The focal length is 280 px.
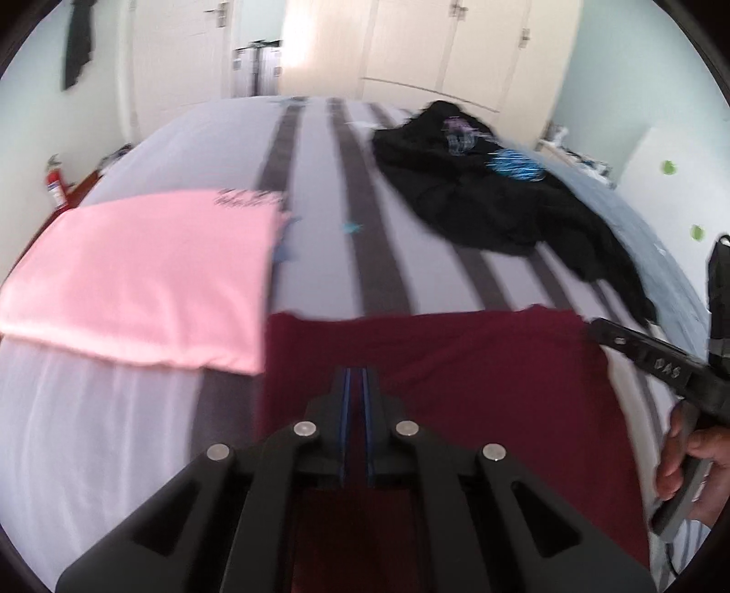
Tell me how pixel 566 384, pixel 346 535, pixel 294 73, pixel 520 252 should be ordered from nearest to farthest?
pixel 346 535 < pixel 566 384 < pixel 520 252 < pixel 294 73

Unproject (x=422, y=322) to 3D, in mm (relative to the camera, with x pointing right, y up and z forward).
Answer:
(40, -16, 171)

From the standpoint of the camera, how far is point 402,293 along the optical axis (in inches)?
7.81

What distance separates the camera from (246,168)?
29.7 cm

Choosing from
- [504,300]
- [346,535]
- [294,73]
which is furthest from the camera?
[294,73]

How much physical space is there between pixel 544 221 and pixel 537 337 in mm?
194

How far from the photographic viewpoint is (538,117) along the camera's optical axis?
44.74 inches

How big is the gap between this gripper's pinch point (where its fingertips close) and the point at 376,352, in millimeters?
26

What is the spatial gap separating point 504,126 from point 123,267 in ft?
5.695

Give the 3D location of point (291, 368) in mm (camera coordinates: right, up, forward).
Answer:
(-33, -36, 135)

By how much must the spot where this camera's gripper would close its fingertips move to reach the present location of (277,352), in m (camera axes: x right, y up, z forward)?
(-0.041, 0.006, 0.006)

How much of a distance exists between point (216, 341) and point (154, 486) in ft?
0.296

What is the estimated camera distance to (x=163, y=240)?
0.540 ft

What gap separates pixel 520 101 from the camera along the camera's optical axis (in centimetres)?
107.7

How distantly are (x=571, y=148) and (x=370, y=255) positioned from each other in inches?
70.22

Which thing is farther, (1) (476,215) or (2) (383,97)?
(2) (383,97)

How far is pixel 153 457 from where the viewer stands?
3.84 inches

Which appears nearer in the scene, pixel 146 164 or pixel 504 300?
pixel 504 300

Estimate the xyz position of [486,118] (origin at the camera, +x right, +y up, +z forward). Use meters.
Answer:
(0.699, 0.969, 1.181)

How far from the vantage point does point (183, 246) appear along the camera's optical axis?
0.164m

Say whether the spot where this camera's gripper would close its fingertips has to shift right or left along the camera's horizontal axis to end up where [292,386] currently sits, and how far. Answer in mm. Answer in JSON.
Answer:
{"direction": "left", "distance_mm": 32}

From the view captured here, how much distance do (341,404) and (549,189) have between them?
1.221ft

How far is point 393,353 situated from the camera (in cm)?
15.4

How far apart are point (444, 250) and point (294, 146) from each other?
0.876ft

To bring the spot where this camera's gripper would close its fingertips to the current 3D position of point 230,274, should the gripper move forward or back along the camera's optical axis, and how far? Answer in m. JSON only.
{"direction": "forward", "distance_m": 0.025}

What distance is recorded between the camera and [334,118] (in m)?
0.473

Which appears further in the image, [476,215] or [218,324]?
[476,215]
